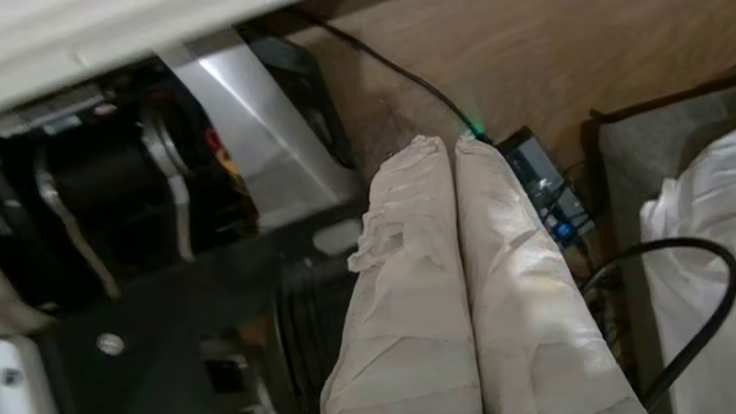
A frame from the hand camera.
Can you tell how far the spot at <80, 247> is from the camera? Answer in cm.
83.0 cm, roughly.
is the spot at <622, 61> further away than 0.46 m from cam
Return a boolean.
True
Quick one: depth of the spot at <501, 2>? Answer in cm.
About 99.3 cm from the camera.
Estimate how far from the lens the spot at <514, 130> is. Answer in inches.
It's 41.6 in away.
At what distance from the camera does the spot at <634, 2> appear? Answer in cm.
Roughly 100.4 cm from the viewpoint.
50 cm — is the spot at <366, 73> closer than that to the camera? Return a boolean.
False
